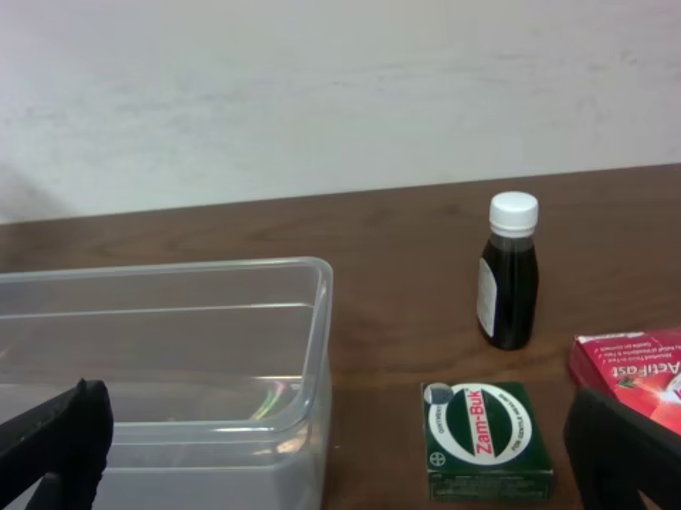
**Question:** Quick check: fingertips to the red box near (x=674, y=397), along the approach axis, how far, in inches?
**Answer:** 5 in along the approach axis.

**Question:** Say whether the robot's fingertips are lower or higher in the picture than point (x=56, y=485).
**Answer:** The robot's fingertips are higher in the picture.

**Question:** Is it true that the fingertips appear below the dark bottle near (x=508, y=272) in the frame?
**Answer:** Yes.

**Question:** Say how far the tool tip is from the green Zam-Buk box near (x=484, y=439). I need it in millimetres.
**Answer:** Approximately 186 mm.

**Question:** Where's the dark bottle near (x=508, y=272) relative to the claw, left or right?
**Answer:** Right, as far as I can tell.

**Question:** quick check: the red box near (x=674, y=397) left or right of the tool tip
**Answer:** Right, judging by the image.

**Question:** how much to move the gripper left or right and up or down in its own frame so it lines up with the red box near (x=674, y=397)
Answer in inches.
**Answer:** Move 7 in to the right and 4 in down.

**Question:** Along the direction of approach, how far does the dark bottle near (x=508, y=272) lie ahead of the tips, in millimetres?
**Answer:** 203 mm from the fingertips.

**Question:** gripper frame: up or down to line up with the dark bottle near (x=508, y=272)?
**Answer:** It's down in the gripper's frame.

